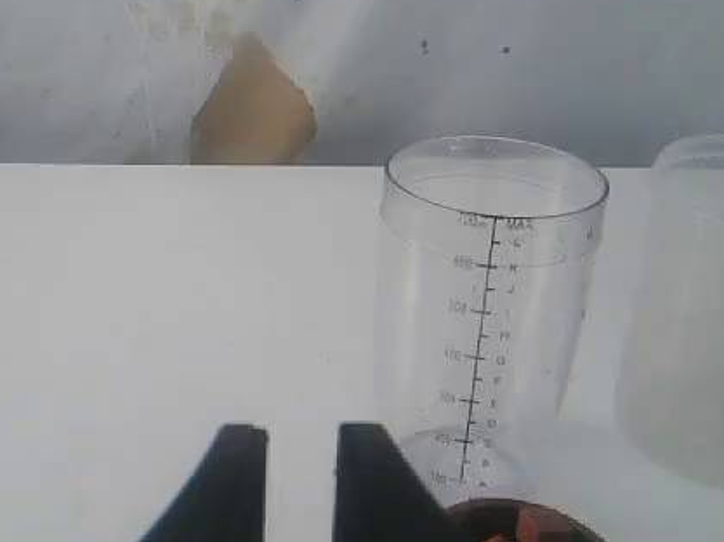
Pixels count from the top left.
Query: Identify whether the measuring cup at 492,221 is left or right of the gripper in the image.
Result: Right.
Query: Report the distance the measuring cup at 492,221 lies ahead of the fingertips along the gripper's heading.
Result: 17.9 centimeters.
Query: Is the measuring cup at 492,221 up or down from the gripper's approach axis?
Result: Down.
